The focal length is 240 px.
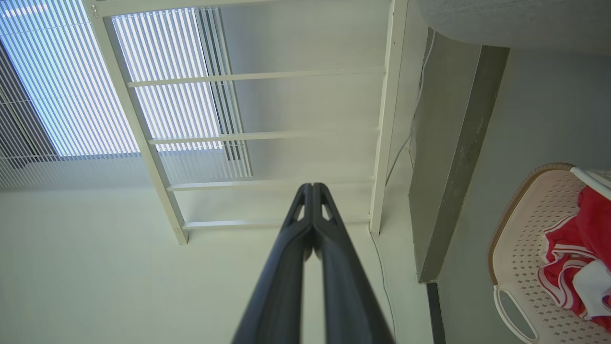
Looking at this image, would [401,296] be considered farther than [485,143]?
Yes

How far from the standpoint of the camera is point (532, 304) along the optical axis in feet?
1.325

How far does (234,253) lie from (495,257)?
0.912m

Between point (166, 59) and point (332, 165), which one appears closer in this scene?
point (166, 59)

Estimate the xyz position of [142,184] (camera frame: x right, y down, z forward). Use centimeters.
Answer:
(-83.9, 6.7, 118.6)

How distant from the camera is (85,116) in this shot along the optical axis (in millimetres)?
1065

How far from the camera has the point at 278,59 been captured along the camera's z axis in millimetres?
918

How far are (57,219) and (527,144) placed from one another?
185.9 centimetres

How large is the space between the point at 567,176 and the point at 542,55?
0.289 meters

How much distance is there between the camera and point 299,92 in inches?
38.70

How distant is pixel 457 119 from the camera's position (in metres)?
0.655

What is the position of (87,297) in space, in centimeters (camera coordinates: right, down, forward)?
(-96.2, 55.4, 98.1)

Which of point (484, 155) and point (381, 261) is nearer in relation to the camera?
point (484, 155)

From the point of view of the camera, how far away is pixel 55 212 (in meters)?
1.123

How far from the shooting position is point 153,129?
891 mm

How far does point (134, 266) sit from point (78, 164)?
2.098ft

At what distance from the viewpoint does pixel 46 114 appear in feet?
3.459

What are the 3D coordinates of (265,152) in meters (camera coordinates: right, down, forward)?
(-0.184, -0.090, 1.079)

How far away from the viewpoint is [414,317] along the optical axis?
0.917 metres

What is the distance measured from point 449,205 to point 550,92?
1.388 feet

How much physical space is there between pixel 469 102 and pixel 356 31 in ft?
1.629
